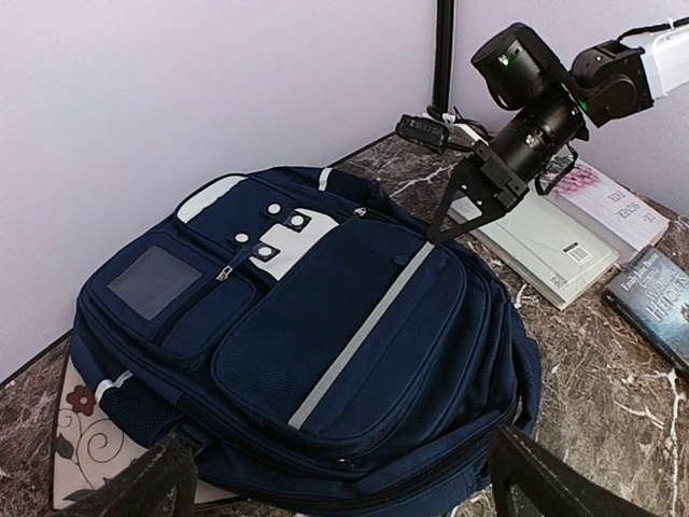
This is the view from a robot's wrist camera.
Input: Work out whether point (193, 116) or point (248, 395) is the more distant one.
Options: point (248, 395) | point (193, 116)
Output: point (193, 116)
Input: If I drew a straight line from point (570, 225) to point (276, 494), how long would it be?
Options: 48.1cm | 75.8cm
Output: 48.1cm
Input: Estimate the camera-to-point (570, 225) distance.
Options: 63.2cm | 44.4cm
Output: 44.4cm
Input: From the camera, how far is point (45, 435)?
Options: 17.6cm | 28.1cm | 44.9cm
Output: 28.1cm
